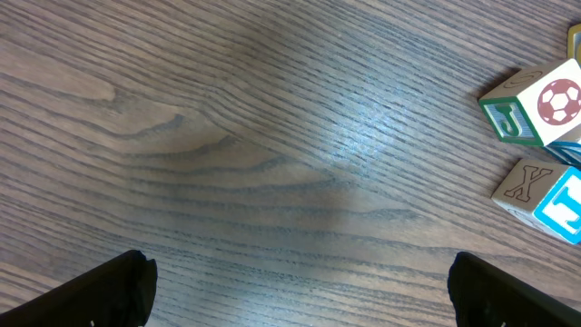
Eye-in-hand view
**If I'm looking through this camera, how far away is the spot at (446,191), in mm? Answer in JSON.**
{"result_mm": 175}

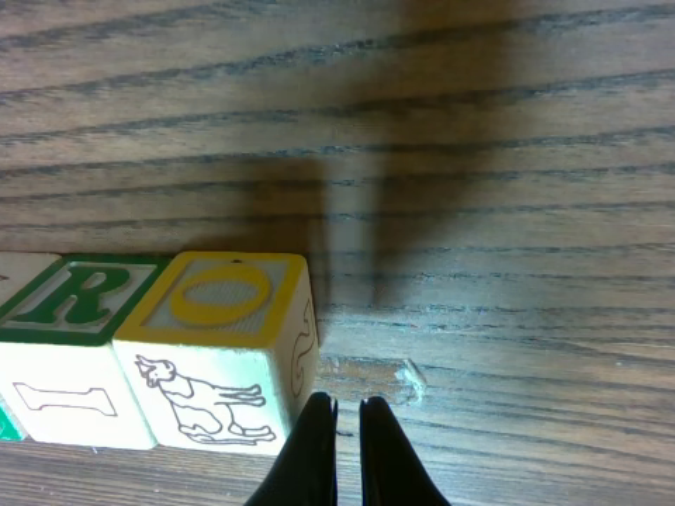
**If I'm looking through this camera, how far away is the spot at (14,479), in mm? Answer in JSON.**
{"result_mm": 181}

